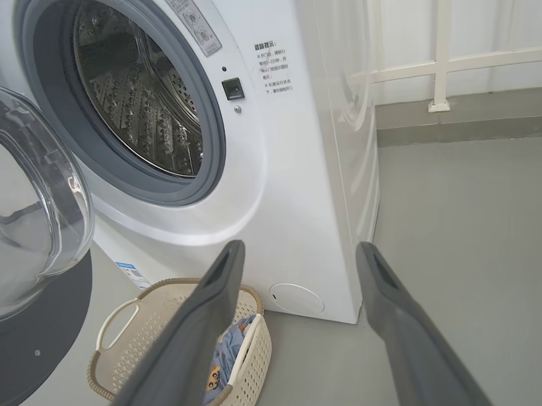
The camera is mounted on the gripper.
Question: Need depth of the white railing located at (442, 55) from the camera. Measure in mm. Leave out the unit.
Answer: 883

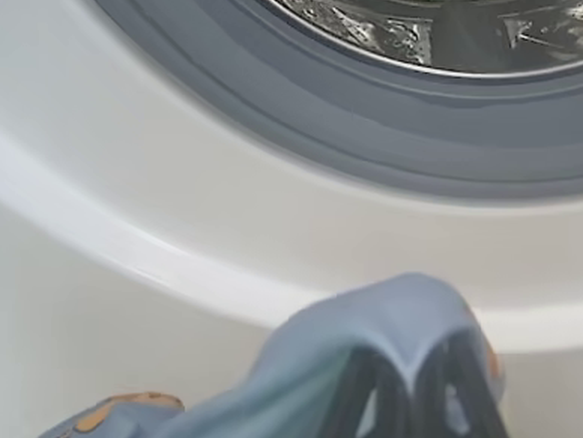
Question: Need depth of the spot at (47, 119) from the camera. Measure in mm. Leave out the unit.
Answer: 280

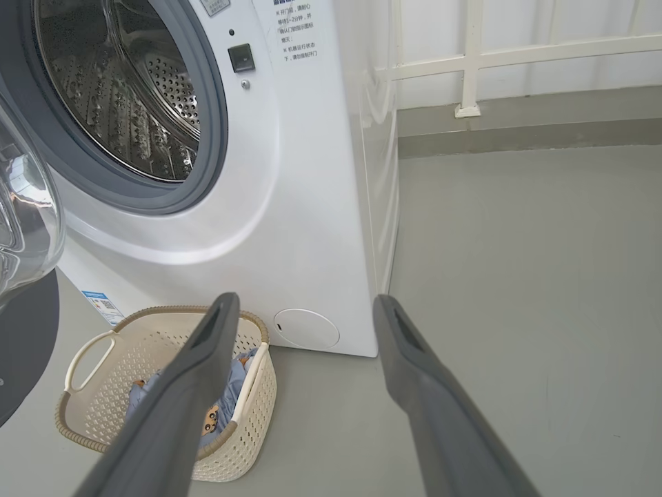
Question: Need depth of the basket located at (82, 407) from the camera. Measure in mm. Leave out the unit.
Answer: 451

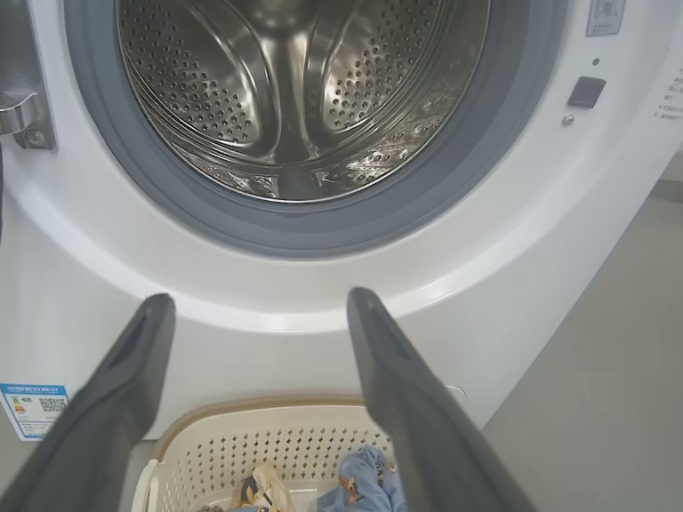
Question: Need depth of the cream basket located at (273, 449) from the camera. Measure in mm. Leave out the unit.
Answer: 490

